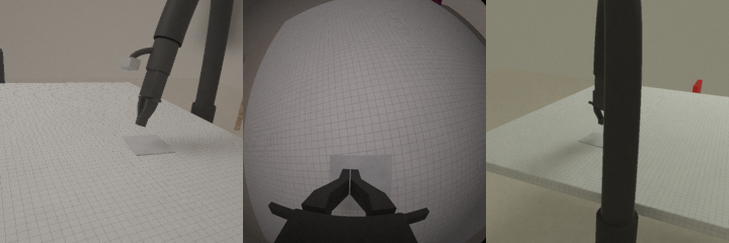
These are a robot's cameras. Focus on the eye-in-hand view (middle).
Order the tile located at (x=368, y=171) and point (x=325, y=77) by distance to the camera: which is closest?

The tile located at (x=368, y=171).

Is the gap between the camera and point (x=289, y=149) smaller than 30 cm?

Yes.

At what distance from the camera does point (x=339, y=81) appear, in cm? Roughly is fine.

21 cm.

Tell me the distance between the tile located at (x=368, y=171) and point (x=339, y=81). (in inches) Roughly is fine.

7 in.

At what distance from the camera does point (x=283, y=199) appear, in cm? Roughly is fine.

16 cm.

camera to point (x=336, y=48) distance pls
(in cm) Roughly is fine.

24 cm.

